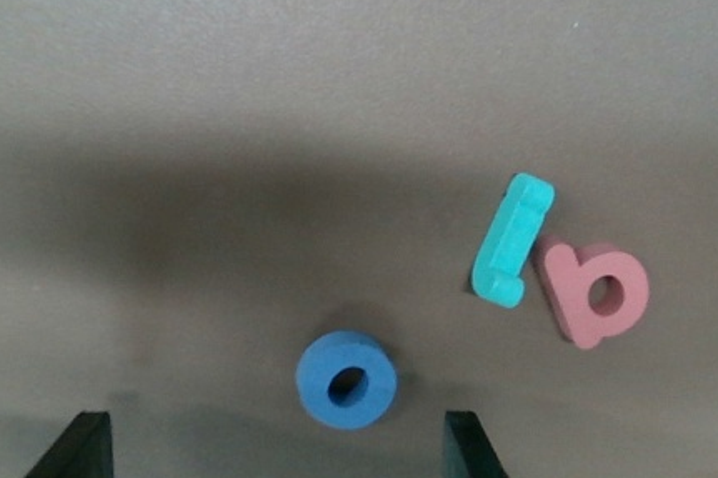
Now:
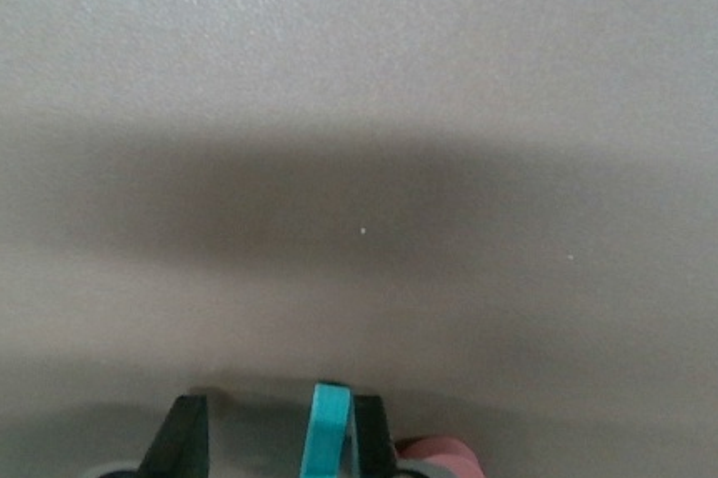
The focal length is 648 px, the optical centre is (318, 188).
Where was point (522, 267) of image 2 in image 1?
[705, 83]
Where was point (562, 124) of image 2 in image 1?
out of view
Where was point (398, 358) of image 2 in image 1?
[585, 159]
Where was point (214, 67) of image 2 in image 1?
out of view
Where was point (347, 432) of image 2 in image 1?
on the gripper
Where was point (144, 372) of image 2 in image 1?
[346, 144]
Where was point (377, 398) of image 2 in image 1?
on the gripper
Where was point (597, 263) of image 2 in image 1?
out of view
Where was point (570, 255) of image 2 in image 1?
out of view
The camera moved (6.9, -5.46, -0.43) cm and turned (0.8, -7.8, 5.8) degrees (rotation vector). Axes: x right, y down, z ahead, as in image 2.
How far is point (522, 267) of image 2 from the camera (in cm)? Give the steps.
In image 1: (705, 83)
Lens distortion: small
With the camera's turn undone = (705, 83) rotated by (-0.8, 7.8, -5.8) degrees = (821, 36)
Shift in x = 821 - 522 = 299 px
Pixels from centre = 821 - 318 = 503 px
Depth = (focal length · move right - pixels from centre · move ahead) / shift = (648 · 6.9 - 503 · (-0.43)) / 299 = (4471.2 - (-216.29)) / 299 = 4687.49 / 299 = 15.7 cm
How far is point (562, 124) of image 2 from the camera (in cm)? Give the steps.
In image 1: out of view, so can't triangulate
Depth ≈ 14.8 cm
